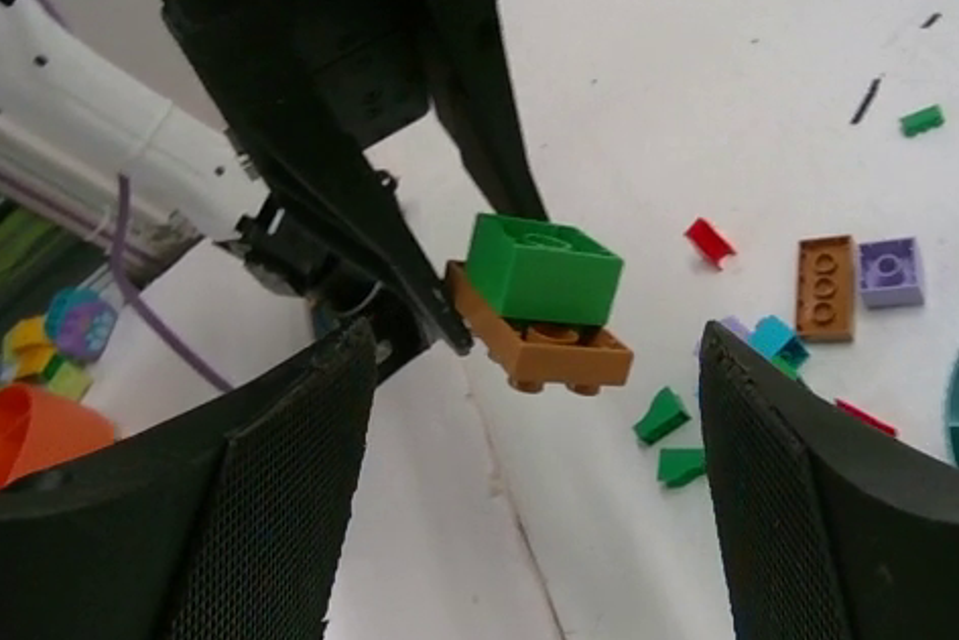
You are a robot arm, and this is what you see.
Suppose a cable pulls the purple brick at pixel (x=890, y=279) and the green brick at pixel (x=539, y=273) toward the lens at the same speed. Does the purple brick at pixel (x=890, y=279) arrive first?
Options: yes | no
no
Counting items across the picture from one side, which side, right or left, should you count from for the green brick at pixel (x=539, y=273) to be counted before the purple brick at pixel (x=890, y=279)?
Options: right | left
left
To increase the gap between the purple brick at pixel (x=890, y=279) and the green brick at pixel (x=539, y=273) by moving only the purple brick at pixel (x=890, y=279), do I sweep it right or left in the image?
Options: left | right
right
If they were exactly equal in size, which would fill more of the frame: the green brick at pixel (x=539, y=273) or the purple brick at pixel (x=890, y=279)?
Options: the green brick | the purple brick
the green brick
